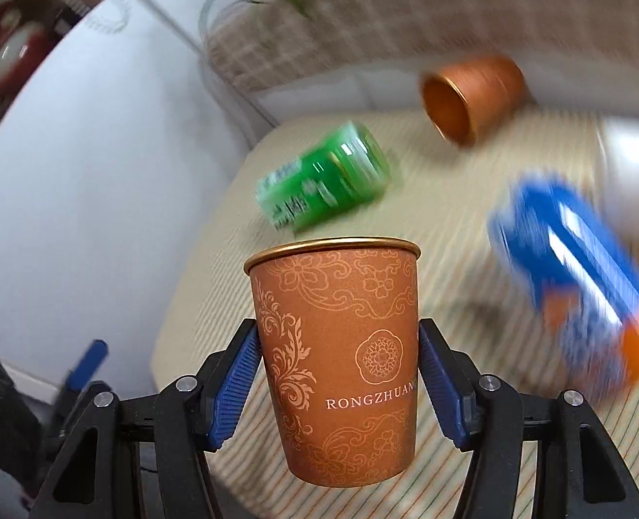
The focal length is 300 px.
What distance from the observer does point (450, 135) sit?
0.247 m

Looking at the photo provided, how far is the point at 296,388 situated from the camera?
0.286 feet

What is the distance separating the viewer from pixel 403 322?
0.295 feet

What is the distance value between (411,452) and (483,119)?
230mm

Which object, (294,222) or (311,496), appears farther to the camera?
(294,222)

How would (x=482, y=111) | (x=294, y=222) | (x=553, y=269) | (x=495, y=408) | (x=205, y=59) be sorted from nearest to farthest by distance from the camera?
(x=495, y=408) < (x=553, y=269) < (x=482, y=111) < (x=294, y=222) < (x=205, y=59)

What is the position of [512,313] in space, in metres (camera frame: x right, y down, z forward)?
(0.121, 0.036, 0.160)

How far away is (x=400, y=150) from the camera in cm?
28.0

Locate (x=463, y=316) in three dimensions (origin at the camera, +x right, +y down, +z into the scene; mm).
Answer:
(94, 38, 180)

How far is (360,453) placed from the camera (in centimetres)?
8.0

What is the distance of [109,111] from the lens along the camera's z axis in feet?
1.080

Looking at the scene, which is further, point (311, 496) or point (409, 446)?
point (311, 496)

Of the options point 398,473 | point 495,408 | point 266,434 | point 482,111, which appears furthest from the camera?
point 266,434

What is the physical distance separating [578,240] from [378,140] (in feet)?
0.811

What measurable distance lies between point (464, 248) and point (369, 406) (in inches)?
6.17

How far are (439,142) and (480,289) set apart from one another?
154mm

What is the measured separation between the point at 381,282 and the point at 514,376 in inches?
5.08

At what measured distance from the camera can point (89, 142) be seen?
1.055ft

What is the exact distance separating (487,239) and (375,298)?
0.492ft

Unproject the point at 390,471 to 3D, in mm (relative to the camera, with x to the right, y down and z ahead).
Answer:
(23, 73, 82)

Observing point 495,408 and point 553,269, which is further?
point 553,269

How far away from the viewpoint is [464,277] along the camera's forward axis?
19.1 cm

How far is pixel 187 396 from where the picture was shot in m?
0.072
